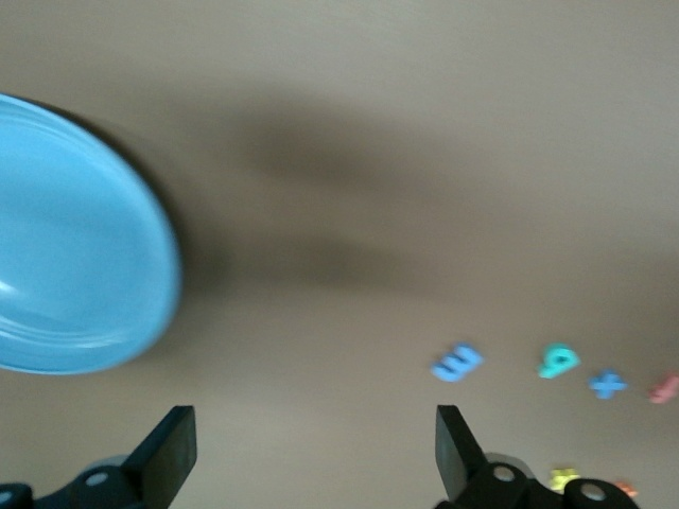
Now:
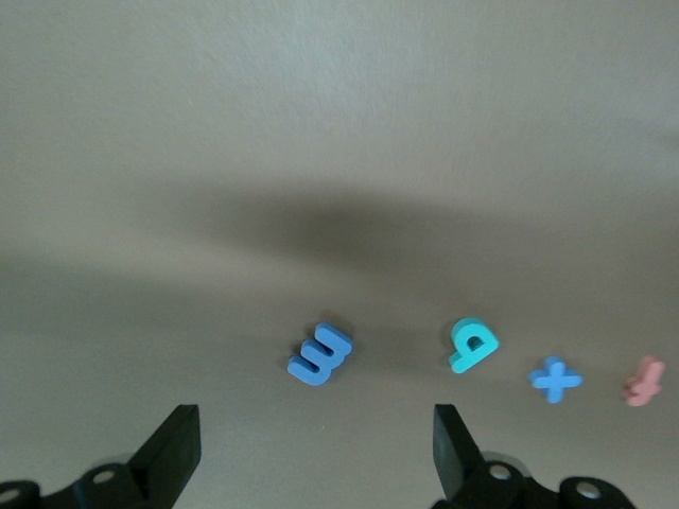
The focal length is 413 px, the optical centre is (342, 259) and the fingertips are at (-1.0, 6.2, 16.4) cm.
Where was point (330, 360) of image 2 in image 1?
[464, 367]
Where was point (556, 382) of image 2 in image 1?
[607, 386]
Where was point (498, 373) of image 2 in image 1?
[571, 380]
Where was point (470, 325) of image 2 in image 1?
[558, 348]
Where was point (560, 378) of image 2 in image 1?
[611, 383]
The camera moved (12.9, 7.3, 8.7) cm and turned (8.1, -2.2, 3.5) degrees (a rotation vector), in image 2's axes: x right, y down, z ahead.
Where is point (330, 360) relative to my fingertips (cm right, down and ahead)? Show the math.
Same point in image 1: (464, 367)
Lens distortion: small
Without the rotation = (464, 367) rotated by (-8.1, 2.2, -3.5) degrees = (496, 425)
Disparity in x = 496 - 330 = 166 px
Pixels from centre = 496 - 342 = 154 px
Depth = (focal length * move right - pixels from centre * move ahead) / disparity = (413 * 12.9 - 154 * 8.7) / 166 = (5327.7 - 1339.8) / 166 = 3987.9 / 166 = 24.0 cm
Right of the camera = (x - centre x) * depth / focal length = (330 - 342) * 24.0 / 413 = -0.7 cm
Down from the camera = (y - centre y) * depth / focal length = (360 - 259) * 24.0 / 413 = 5.9 cm
From the fingertips = (right, down, depth) - fingertips = (-0.7, 5.9, 24.0) - (-1.0, 6.2, 16.4) = (0.3, -0.3, 7.6) cm
Between the fingers? no
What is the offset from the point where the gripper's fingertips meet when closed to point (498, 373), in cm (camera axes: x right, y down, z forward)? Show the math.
Same point in image 1: (571, 380)
Lens distortion: small
Without the rotation = (571, 380) rotated by (-8.1, 2.2, -3.5) degrees = (614, 434)
Disparity in x = 614 - 498 = 116 px
Pixels from centre = 614 - 342 = 272 px
Depth = (focal length * move right - pixels from centre * move ahead) / disparity = (413 * 12.9 - 272 * 8.7) / 116 = (5327.7 - 2366.4) / 116 = 2961.3 / 116 = 25.5 cm
Right of the camera = (x - centre x) * depth / focal length = (498 - 342) * 25.5 / 413 = 9.6 cm
Down from the camera = (y - centre y) * depth / focal length = (373 - 259) * 25.5 / 413 = 7.0 cm
From the fingertips = (right, down, depth) - fingertips = (9.6, 7.0, 25.5) - (-1.0, 6.2, 16.4) = (10.6, 0.8, 9.1) cm
Between the fingers? no
